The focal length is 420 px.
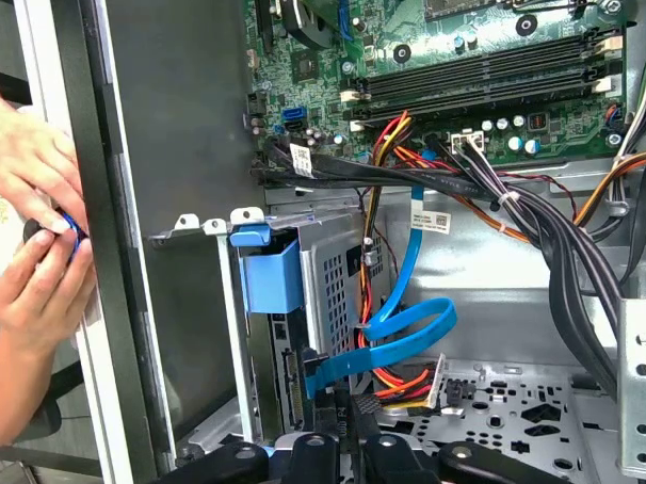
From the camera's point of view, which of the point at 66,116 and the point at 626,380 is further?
the point at 66,116

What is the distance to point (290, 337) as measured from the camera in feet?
0.63

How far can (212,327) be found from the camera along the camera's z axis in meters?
0.27

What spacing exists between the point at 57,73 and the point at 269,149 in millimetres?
326

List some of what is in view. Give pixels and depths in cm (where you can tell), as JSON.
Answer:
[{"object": "black connector", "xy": [361, 408], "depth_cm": 14.1}, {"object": "flat blue wire", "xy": [414, 343]}]

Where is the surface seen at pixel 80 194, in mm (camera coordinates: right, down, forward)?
(-241, -47, 415)

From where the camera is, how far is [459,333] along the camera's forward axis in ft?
1.03

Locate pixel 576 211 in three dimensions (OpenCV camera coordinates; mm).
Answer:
(148, -18, 248)

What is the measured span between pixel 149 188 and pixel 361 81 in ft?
0.52

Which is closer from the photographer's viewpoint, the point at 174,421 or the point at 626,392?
the point at 626,392

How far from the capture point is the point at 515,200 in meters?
0.21

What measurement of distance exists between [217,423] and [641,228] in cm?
23.4

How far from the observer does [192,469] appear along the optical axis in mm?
96

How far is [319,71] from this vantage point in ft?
1.01

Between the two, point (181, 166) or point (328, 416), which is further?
point (181, 166)

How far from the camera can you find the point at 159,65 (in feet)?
0.76

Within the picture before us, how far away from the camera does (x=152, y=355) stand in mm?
208

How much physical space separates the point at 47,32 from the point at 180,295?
0.39 metres
